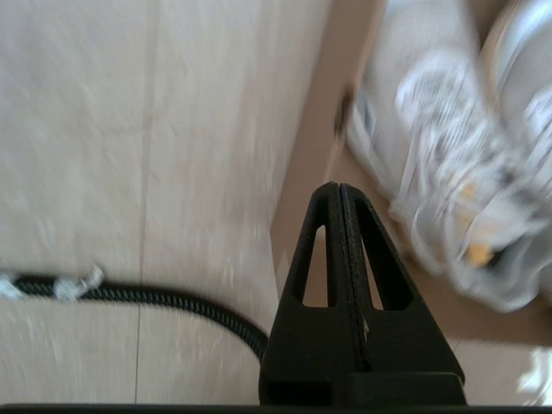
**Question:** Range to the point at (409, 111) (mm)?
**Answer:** 260 mm.

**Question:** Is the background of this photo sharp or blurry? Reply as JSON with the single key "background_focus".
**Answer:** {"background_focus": "blurry"}

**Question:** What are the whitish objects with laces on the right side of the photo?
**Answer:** A pair of sneakers

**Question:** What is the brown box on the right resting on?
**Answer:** The brown box is resting on the pale floor.

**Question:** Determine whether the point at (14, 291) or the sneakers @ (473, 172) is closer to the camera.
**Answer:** The sneakers @ (473, 172).

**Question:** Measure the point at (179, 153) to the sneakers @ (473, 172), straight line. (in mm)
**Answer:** 252 mm.

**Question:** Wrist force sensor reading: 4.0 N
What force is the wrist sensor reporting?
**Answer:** 4.0 N

